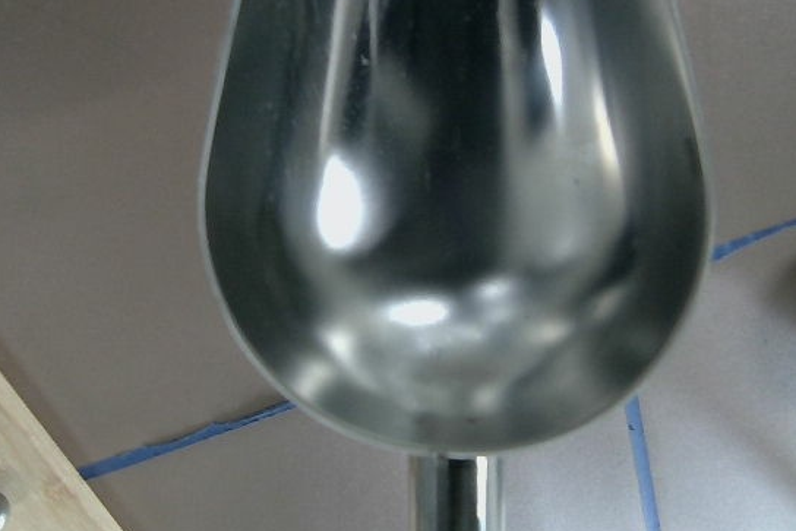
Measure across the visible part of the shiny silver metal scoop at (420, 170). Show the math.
Physical size ≈ 10.4 cm
Edges: (207, 170), (701, 170)
Size in the image = 701 - 207 = 494 px
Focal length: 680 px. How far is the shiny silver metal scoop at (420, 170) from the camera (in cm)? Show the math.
Depth = focal length × physical size / size in the image = 680 × 10.4 / 494 = 14.3 cm
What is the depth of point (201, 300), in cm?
37.1
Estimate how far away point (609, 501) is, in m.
0.49
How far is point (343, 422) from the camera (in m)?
0.12
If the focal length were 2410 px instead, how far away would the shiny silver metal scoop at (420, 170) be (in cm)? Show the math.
Depth = focal length × physical size / size in the image = 2410 × 10.4 / 494 = 50.7 cm
